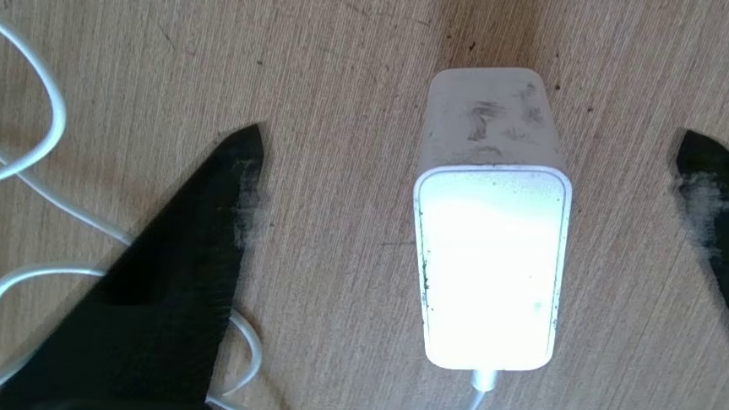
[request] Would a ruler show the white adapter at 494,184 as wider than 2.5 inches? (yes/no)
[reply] No
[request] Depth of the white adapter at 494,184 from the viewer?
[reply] I'd say 93 millimetres.
